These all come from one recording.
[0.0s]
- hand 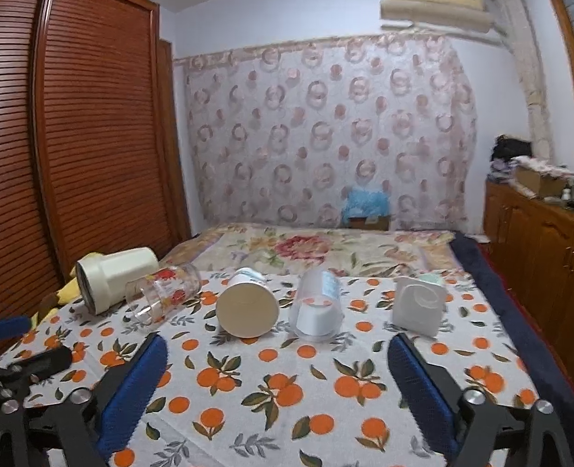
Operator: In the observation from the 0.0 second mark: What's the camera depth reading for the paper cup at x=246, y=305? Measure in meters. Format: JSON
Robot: {"value_m": 0.30}
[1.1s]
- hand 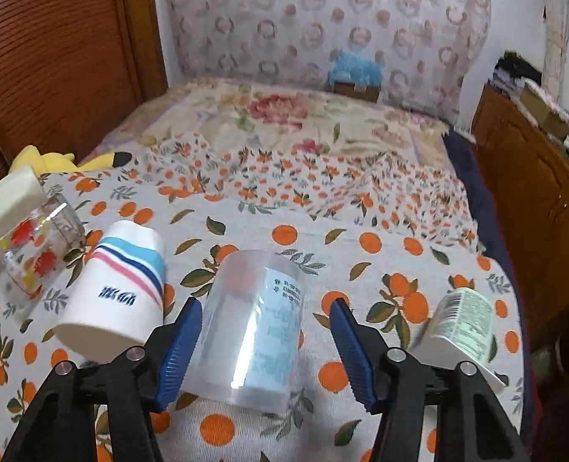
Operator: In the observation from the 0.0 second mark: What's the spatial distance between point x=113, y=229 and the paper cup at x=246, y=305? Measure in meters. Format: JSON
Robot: {"value_m": 1.00}
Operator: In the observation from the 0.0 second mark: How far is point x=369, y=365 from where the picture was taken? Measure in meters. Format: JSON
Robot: {"value_m": 0.25}
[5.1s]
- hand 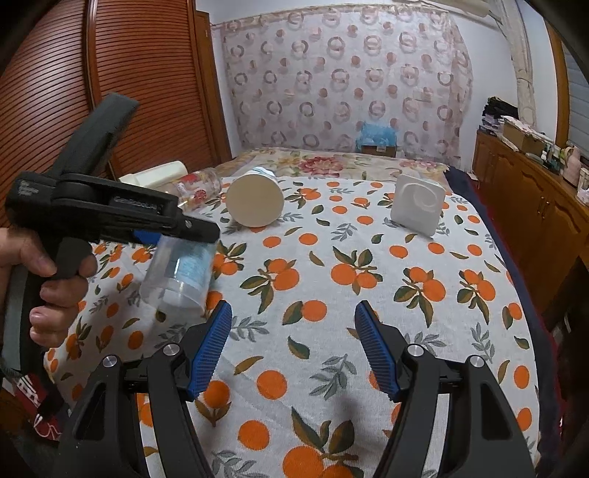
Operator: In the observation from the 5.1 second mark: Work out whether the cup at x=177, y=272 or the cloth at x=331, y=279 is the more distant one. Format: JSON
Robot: {"value": "cloth"}
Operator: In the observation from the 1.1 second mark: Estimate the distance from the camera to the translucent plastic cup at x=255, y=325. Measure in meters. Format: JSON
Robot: {"value_m": 0.11}
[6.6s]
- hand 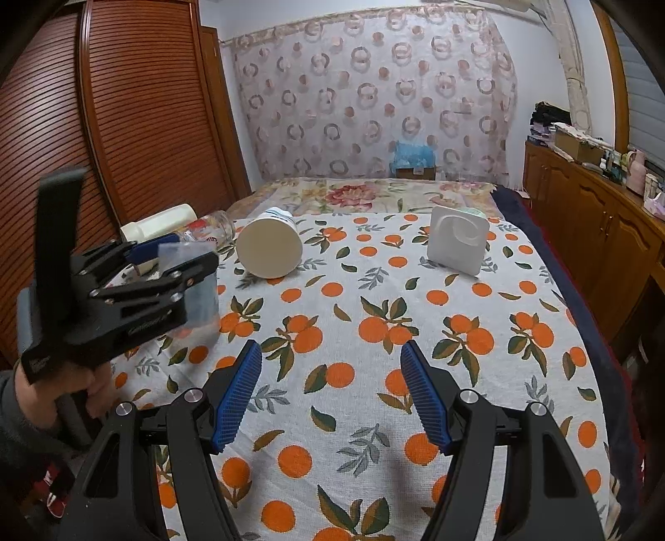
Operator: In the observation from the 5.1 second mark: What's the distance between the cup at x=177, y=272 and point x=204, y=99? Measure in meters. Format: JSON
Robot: {"value_m": 1.40}
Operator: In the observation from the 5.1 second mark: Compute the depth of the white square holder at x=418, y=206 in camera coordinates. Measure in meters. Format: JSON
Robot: {"value_m": 0.23}
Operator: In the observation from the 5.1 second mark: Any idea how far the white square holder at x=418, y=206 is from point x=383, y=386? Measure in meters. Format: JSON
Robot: {"value_m": 0.22}
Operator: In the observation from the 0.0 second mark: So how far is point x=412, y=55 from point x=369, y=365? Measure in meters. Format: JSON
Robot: {"value_m": 2.23}
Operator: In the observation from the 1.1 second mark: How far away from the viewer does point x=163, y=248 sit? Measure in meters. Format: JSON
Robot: {"value_m": 0.17}
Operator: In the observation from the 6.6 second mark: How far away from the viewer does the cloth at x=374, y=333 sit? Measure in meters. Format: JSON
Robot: {"value_m": 0.20}
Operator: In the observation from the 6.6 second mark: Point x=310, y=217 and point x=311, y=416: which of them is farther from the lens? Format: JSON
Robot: {"value": "point x=310, y=217"}
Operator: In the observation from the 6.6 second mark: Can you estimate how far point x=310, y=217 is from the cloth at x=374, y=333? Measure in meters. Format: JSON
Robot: {"value_m": 0.26}
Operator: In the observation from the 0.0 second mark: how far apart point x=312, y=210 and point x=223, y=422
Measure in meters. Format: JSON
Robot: {"value_m": 2.10}
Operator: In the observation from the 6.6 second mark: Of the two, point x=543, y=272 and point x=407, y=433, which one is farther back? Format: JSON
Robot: {"value": "point x=543, y=272"}
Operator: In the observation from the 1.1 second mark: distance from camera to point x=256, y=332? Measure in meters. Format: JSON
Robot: {"value_m": 0.11}
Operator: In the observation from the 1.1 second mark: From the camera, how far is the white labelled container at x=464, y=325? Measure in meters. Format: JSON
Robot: {"value_m": 0.11}
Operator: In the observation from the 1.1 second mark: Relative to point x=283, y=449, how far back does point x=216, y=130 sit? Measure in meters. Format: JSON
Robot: {"value_m": 0.73}
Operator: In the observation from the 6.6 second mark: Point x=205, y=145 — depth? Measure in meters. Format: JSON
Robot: {"value_m": 1.09}
